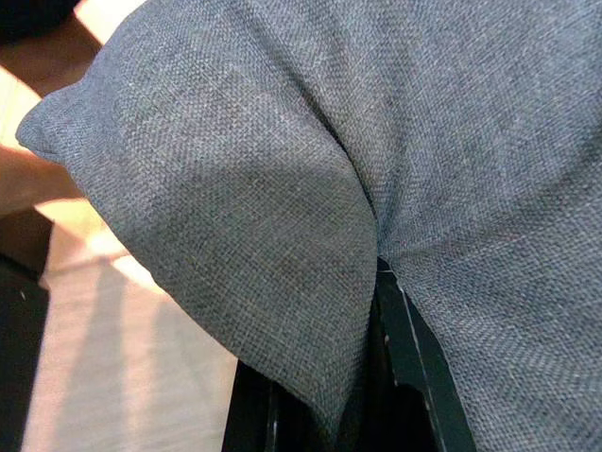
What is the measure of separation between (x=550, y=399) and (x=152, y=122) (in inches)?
3.43

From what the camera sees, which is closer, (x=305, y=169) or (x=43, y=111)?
(x=305, y=169)

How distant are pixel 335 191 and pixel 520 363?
0.048 m

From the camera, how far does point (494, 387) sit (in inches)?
2.88

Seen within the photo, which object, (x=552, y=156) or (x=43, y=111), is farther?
(x=43, y=111)

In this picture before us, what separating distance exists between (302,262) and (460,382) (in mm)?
41

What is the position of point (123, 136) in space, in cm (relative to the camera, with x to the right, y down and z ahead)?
(-3.2, -1.6, 6.9)

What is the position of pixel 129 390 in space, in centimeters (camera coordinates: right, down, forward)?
(-28.9, 27.6, 64.8)

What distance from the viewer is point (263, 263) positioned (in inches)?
2.53

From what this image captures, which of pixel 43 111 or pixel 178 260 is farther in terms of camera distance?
pixel 43 111

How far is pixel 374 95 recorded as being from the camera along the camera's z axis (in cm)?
8.3

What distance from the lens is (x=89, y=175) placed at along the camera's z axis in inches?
2.82

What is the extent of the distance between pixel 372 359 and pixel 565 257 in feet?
0.135

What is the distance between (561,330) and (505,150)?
3.6 cm

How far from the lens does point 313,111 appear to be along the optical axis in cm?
8.2

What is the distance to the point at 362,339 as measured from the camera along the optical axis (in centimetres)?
7.3

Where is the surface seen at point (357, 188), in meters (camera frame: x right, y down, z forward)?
(0.012, -0.008, 0.080)

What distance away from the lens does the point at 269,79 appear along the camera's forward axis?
0.259 feet

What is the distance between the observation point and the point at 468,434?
0.198 ft

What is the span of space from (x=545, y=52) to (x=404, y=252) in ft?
0.162

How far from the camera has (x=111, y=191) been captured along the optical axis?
67mm
